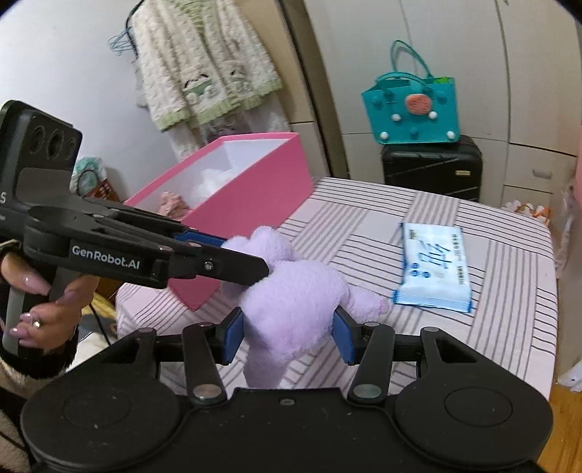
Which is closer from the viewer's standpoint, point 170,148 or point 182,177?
point 182,177

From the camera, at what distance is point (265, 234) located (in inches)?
7.12

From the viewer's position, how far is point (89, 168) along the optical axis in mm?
1024

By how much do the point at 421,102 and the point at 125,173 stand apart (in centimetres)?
145.5

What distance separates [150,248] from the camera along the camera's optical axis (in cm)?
10.8

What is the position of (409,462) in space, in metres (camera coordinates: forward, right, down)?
(0.033, 0.022, 0.037)

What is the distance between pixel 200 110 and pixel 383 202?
82.5cm

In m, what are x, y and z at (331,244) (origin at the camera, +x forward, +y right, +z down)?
(0.350, 0.058, -0.010)

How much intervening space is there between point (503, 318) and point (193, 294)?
35.2 centimetres

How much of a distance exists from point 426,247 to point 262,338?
228mm

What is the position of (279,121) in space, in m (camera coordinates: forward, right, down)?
(1.207, -0.035, -0.633)

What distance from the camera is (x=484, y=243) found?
0.271 m

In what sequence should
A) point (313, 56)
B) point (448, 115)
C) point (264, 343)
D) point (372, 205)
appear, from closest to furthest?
point (264, 343) → point (372, 205) → point (448, 115) → point (313, 56)

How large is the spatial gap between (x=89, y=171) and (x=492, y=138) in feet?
5.779

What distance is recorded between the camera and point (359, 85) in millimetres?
859

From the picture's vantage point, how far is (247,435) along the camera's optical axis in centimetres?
4.3

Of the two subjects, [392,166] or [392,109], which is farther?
[392,166]

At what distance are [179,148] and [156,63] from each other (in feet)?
1.185

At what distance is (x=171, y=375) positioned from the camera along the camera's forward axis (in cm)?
26.0

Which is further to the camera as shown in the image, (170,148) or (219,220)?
(170,148)

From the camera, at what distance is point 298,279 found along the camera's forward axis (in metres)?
0.146

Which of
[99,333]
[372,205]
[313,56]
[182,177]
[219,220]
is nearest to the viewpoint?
[219,220]

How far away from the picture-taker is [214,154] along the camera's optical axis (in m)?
0.508
